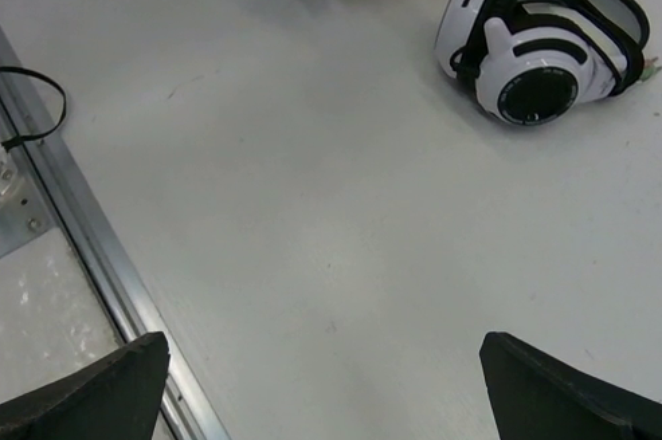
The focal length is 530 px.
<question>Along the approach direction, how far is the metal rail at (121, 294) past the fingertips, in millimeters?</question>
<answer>201</answer>
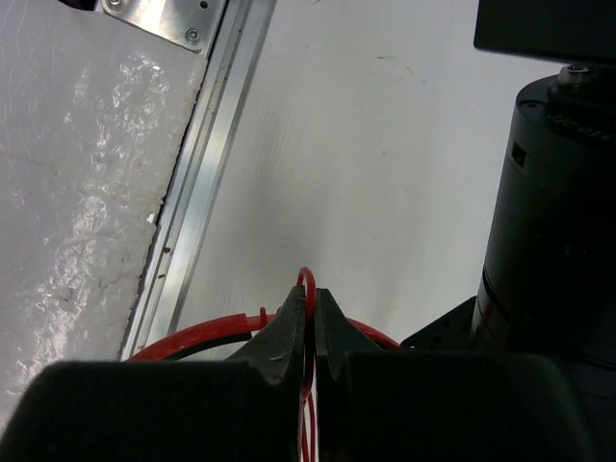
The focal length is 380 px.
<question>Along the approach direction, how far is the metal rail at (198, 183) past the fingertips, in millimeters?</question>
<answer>167</answer>
